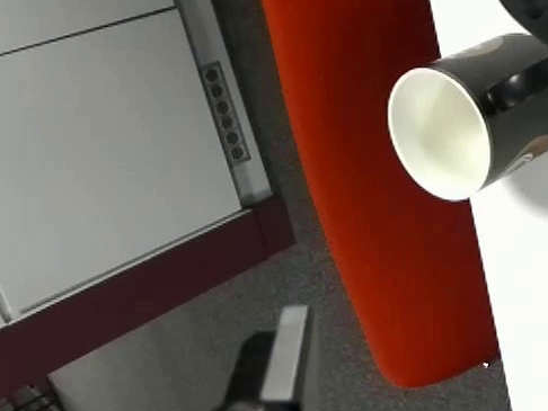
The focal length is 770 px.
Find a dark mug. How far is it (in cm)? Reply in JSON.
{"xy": [506, 106], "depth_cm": 45.9}
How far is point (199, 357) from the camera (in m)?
3.373
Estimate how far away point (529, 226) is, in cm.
59.0
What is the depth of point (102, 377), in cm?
485.6
